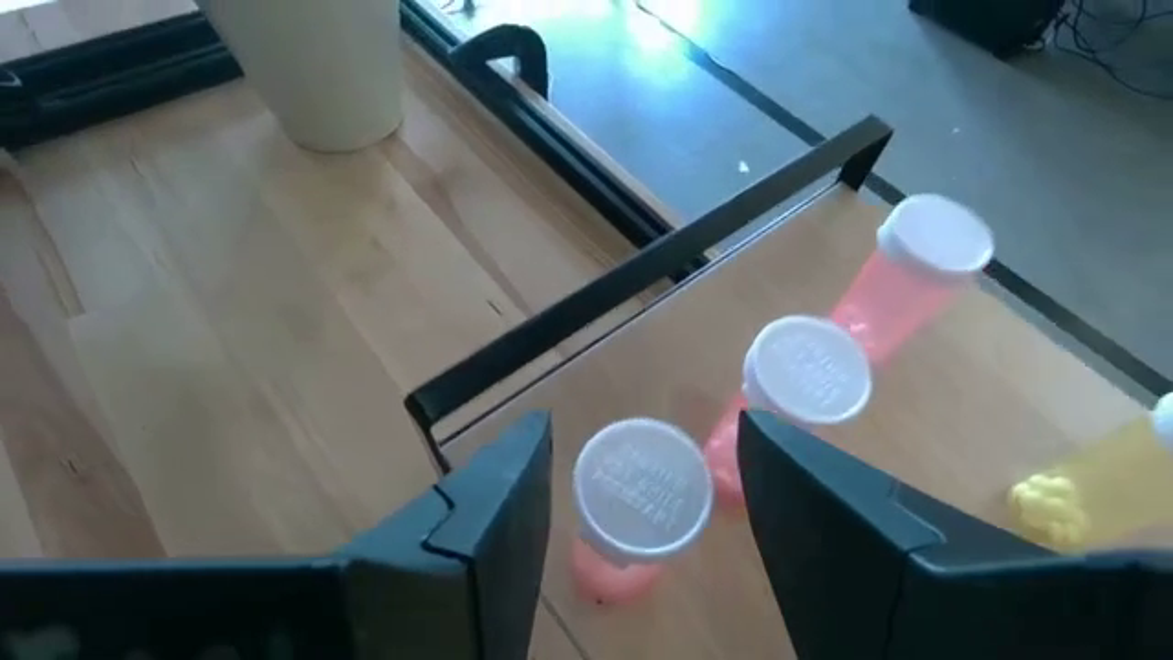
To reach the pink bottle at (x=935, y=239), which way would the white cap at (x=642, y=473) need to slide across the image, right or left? right
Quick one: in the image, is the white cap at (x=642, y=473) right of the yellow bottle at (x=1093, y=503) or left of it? left
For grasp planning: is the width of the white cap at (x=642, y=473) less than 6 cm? Yes
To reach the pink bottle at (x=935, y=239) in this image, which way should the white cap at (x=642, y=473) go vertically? up
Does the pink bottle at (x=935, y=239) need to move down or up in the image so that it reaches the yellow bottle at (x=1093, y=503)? down
